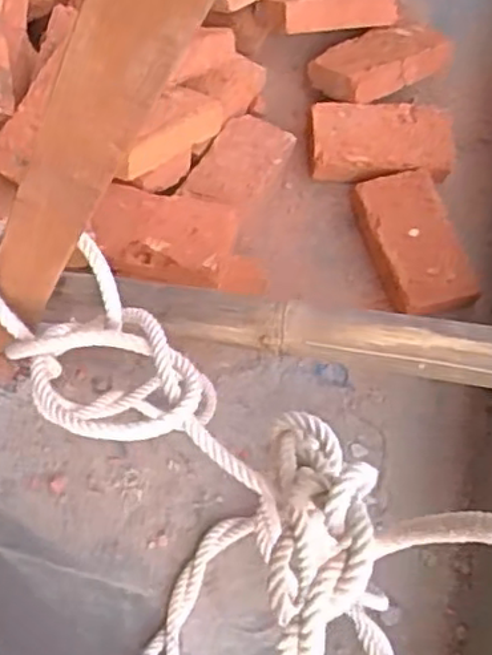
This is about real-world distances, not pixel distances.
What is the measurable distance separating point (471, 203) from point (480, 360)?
39.7 cm

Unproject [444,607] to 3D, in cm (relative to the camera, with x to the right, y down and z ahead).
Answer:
(20.8, 29.4, 88.3)

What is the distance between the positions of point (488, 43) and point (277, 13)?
333 mm

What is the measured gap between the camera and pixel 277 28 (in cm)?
115.3

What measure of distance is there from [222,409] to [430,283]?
0.980 feet

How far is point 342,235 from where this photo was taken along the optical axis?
3.525ft

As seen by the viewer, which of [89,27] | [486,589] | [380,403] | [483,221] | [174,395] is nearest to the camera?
[89,27]

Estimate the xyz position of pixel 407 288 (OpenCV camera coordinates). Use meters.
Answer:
(0.200, -0.049, 1.012)

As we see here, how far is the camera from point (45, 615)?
35.28 inches

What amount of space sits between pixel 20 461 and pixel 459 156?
709mm

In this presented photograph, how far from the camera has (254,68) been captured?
113.4cm

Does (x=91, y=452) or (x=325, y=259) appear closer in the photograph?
(x=91, y=452)

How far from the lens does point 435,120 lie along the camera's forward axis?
1075 millimetres

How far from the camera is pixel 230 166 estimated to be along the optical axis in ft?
3.561

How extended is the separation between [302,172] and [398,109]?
5.98 inches

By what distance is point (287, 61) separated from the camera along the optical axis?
3.809 ft

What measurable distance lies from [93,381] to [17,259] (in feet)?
1.222

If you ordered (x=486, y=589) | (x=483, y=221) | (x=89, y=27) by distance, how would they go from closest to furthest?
(x=89, y=27)
(x=486, y=589)
(x=483, y=221)

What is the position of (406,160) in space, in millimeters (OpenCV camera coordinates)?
(211, -222, 1068)

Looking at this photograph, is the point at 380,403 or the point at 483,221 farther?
the point at 483,221

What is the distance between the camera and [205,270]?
962mm

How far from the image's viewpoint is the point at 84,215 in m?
0.569
